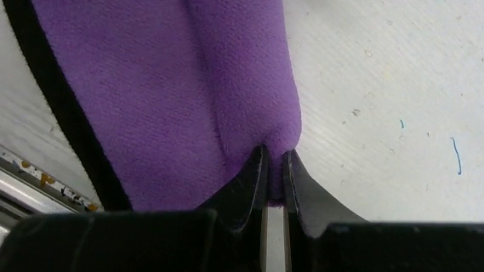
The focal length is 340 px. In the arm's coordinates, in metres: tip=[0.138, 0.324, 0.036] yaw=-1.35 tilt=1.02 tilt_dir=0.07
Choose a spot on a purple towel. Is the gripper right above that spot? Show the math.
Purple towel: pixel (157, 2)
Spot straight below the gripper: (263, 156)
Error right in the image ≈ -0.054 m
Error up in the image ≈ 0.070 m
Image right, in the arm's axes = (cos(yaw), sin(yaw)) = (cos(-1.35), sin(-1.35)) = (0.219, -0.976)
Image up, in the arm's axes = (-sin(yaw), cos(yaw)) = (0.976, 0.219)
Move = error right × image right + error up × image up = -0.054 × (0.219, -0.976) + 0.070 × (0.976, 0.219) = (0.056, 0.068) m
New position = tip + move = (0.138, 0.324) + (0.056, 0.068) = (0.194, 0.392) m
Distance to move = √(0.056² + 0.068²) = 0.088 m
Lined up (within 0.02 m)? 0.088 ≥ 0.02, so no
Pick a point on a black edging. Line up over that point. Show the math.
Black edging: pixel (48, 73)
Spot straight below the gripper: (263, 156)
Error right in the image ≈ -0.099 m
Error up in the image ≈ 0.037 m
Image right, in the arm's axes = (cos(yaw), sin(yaw)) = (cos(-1.35), sin(-1.35)) = (0.219, -0.976)
Image up, in the arm's axes = (-sin(yaw), cos(yaw)) = (0.976, 0.219)
Move = error right × image right + error up × image up = -0.099 × (0.219, -0.976) + 0.037 × (0.976, 0.219) = (0.014, 0.105) m
New position = tip + move = (0.138, 0.324) + (0.014, 0.105) = (0.152, 0.429) m
Distance to move = √(0.014² + 0.105²) = 0.106 m
Lined up to begin with (within 0.02 m)? 0.106 ≥ 0.02, so no
